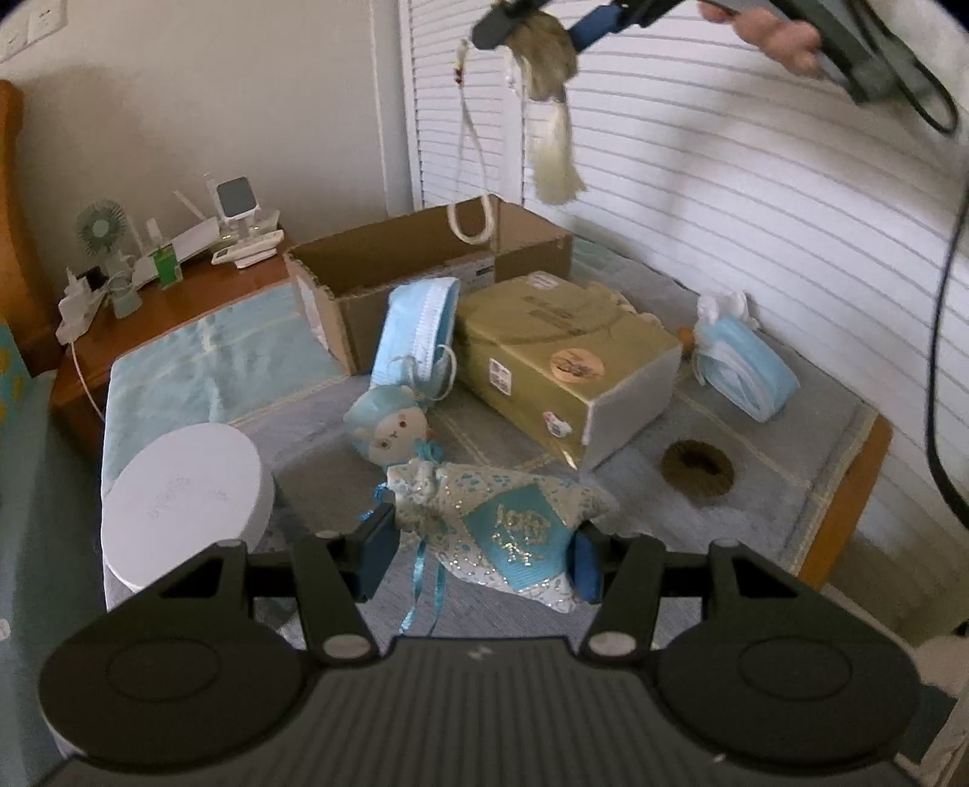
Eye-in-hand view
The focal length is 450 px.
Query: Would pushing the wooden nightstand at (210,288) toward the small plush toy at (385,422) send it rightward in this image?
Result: yes
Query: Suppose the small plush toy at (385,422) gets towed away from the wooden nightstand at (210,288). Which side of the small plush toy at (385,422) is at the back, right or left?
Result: left
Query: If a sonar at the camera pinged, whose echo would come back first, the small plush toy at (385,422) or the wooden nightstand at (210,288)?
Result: the small plush toy
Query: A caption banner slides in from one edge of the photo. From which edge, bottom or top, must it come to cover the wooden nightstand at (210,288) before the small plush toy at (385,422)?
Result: top
